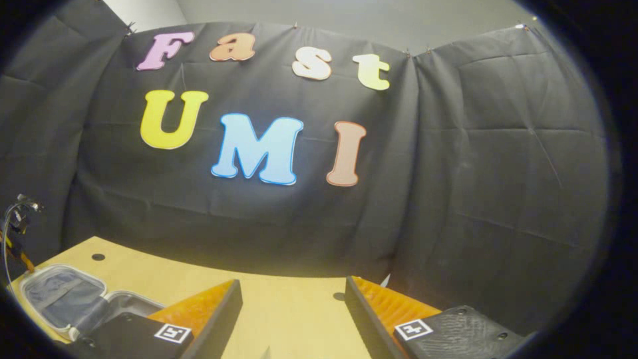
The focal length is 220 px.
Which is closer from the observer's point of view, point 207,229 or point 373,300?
point 373,300

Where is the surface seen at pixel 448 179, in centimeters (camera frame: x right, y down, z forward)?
(55.4, -0.4, 78.7)

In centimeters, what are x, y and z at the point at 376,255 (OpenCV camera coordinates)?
(27.5, 39.6, 91.0)

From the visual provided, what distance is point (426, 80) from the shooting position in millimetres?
940

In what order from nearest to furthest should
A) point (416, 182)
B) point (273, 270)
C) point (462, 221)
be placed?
point (462, 221)
point (273, 270)
point (416, 182)

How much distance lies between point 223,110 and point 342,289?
36.49 inches

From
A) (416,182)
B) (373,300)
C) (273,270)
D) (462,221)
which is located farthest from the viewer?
(416,182)

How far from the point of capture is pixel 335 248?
0.87 meters

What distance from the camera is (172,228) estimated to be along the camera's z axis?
27.92 inches

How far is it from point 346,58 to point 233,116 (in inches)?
25.82

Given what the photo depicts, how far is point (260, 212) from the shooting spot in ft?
2.63

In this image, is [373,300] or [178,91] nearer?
[373,300]

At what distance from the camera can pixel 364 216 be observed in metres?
0.90

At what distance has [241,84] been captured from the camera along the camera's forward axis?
0.80m

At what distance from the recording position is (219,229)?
0.76m

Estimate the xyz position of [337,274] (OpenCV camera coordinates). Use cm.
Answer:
(9.4, 48.1, 87.1)

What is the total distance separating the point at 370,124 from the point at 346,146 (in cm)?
17.7

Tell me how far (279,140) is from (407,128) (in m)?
0.62

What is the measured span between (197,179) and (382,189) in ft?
2.57

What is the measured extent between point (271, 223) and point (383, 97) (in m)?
0.84

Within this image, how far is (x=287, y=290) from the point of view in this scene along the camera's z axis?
614mm

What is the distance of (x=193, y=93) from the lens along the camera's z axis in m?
0.74

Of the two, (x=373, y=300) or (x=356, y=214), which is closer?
(x=373, y=300)
